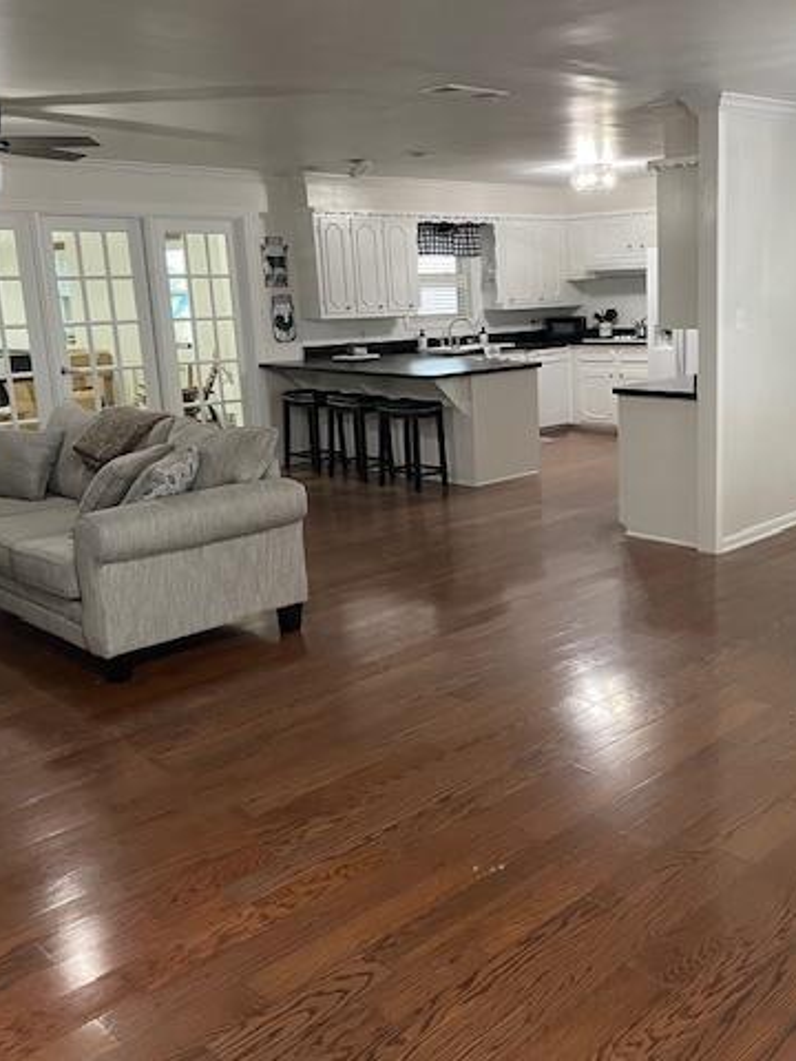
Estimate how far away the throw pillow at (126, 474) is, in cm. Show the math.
Edge pixels: (80, 511), (170, 447)
True size ≈ 43.2 cm
Apparent size = sqrt((170 - 80)^2 + (511 - 447)^2) = 110 px
Focal length ≈ 1080 px
Depth = focal length * true size / apparent size = 1080 * 43.2 / 110 = 424.1 cm
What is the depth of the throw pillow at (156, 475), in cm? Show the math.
Edge pixels: (122, 503), (197, 448)
True size ≈ 35.8 cm
Apparent size = sqrt((197 - 122)^2 + (503 - 448)^2) = 93 px
Depth = focal length * true size / apparent size = 1080 * 35.8 / 93 = 415.7 cm
